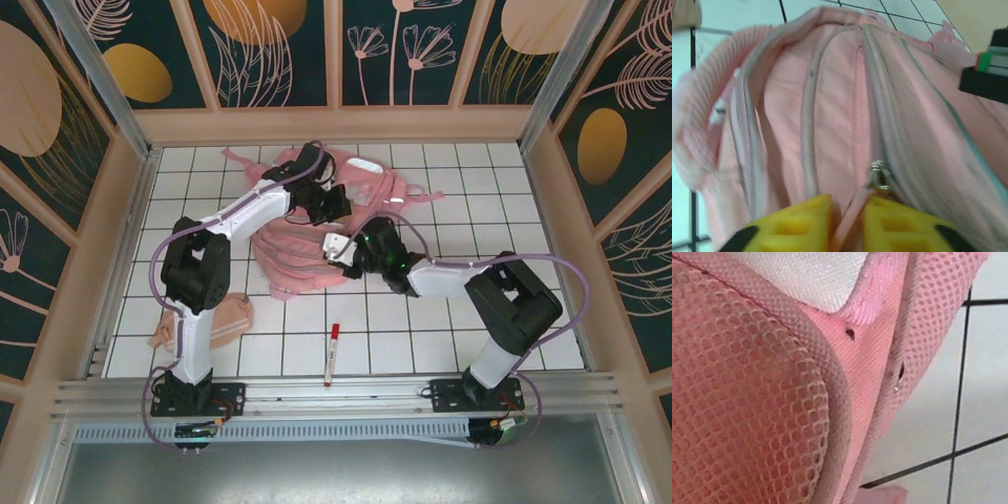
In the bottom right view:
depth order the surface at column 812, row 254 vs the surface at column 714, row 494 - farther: surface at column 812, row 254
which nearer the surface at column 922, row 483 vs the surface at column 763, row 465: surface at column 763, row 465
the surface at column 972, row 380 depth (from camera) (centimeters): 34.8
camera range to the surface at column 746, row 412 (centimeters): 9.2
